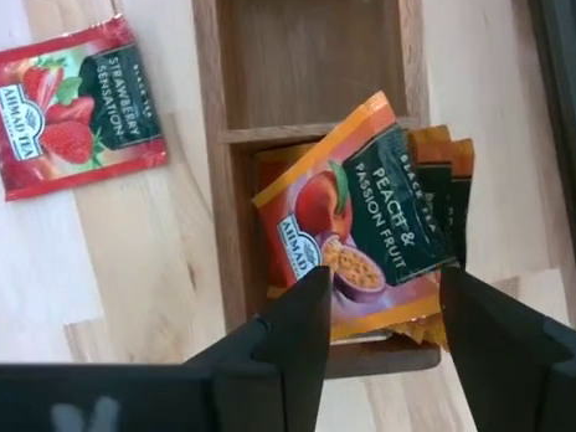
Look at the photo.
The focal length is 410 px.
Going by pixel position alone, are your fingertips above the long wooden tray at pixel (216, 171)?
no

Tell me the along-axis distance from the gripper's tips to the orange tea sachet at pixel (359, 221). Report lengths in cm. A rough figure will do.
2cm

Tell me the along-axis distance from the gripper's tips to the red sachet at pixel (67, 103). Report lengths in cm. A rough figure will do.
8cm

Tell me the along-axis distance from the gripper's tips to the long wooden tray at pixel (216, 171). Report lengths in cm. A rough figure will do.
4cm

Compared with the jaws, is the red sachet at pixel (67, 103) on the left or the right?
left

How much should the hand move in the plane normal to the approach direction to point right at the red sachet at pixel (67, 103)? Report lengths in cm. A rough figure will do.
left 13cm; up 4cm

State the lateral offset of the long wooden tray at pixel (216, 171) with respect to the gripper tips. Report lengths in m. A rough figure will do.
left 0.06m

